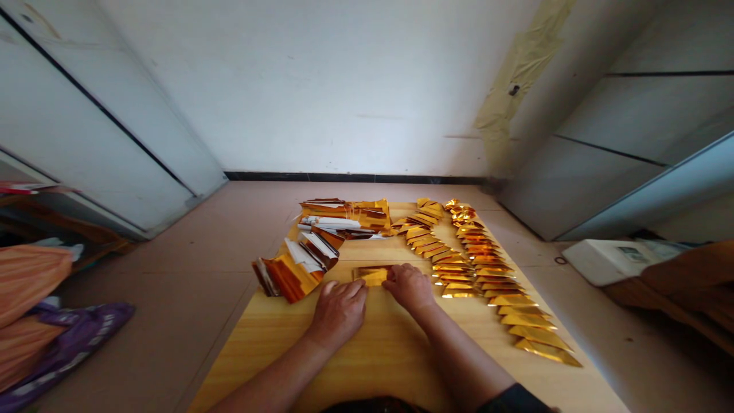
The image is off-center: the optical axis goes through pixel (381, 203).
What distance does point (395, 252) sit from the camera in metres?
0.467

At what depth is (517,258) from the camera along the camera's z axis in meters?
1.107

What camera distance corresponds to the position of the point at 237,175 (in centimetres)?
162.4

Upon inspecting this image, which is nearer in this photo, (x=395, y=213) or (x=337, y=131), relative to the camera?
(x=395, y=213)

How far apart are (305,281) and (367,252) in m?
0.160

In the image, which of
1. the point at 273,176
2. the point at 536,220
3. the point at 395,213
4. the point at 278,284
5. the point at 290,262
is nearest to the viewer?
the point at 278,284

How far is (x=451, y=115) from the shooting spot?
1.338m

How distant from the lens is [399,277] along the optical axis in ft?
1.125

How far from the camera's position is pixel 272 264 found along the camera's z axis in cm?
38.4

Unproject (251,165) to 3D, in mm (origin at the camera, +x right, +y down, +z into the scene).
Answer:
(-1087, -427, 1512)

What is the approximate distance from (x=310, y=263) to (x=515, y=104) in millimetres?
1666

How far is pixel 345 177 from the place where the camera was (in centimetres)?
170.6

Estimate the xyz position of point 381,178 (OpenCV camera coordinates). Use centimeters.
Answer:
(0.8, -32.5, 173.9)

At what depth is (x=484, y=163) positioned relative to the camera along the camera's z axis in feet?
5.448

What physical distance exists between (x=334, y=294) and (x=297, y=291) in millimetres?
70

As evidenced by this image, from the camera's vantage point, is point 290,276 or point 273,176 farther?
point 273,176

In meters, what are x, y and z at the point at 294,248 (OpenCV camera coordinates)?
(-0.193, 0.131, 0.402)

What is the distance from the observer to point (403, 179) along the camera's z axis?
183.7cm

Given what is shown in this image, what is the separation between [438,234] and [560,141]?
3.844 feet

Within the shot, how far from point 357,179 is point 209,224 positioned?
1.204m

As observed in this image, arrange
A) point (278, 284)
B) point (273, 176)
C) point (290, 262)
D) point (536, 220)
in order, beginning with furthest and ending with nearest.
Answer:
point (273, 176)
point (536, 220)
point (290, 262)
point (278, 284)

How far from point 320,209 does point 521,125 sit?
61.54 inches

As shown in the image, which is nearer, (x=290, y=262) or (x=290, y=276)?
(x=290, y=276)
